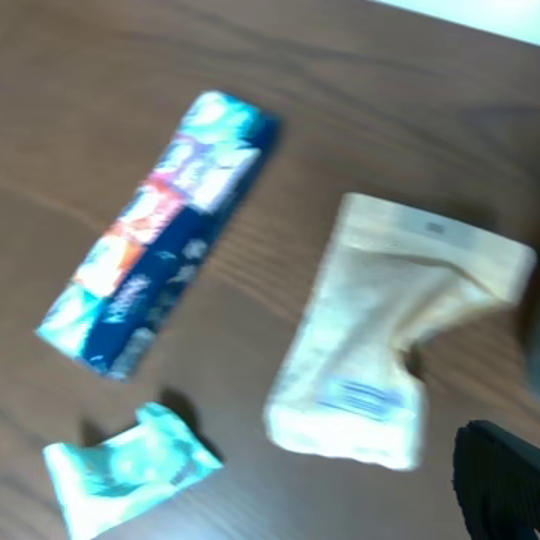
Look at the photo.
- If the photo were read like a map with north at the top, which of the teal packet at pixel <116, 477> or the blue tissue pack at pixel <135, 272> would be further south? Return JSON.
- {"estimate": "the teal packet"}
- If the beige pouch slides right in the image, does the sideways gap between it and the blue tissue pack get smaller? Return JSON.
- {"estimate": "no"}
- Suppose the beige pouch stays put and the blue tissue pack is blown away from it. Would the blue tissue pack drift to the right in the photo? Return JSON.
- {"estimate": "no"}
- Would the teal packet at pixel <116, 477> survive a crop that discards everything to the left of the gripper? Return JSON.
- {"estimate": "no"}
